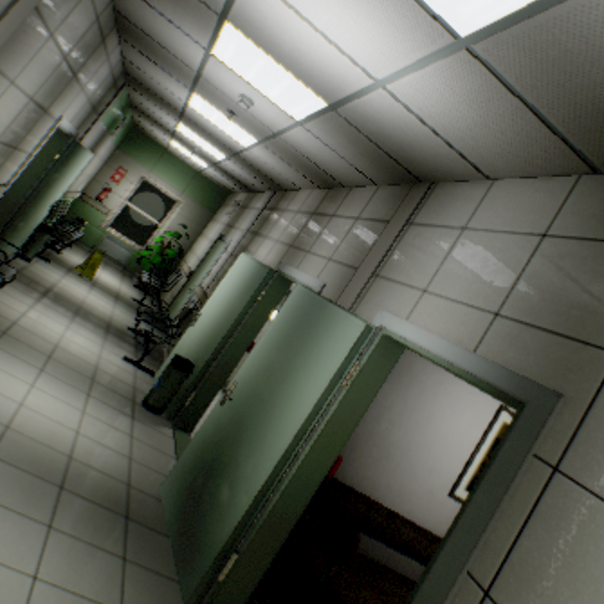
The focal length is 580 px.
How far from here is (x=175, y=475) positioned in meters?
5.04

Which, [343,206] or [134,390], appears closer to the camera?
[343,206]

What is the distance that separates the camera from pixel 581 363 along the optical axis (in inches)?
87.9

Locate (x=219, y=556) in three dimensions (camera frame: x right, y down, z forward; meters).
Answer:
(-0.48, 1.53, 3.86)

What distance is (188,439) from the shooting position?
22.1 feet

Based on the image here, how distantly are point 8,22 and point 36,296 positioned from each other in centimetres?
537

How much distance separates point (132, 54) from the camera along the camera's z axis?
7073 millimetres

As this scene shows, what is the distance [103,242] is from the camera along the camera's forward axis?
15388 millimetres

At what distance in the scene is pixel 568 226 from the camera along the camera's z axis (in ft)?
8.97

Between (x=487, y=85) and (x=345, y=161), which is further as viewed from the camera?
(x=345, y=161)

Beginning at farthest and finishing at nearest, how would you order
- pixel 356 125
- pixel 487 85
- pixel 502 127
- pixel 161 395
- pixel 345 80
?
1. pixel 161 395
2. pixel 356 125
3. pixel 345 80
4. pixel 502 127
5. pixel 487 85

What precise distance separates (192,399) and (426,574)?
479cm

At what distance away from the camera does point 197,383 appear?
6907 mm

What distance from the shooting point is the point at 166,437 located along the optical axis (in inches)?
255

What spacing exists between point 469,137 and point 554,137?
675mm

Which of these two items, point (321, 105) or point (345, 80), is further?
point (321, 105)

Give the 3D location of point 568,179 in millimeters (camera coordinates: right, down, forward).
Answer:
(1456, -671, 2939)

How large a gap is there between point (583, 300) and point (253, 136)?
5411 millimetres

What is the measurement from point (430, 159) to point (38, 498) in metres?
3.41

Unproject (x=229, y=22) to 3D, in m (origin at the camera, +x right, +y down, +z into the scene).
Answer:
(-0.51, -2.01, 3.99)

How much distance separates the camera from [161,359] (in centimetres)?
948

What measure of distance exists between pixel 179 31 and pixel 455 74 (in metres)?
3.15

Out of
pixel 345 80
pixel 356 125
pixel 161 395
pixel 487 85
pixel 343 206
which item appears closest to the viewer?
pixel 487 85
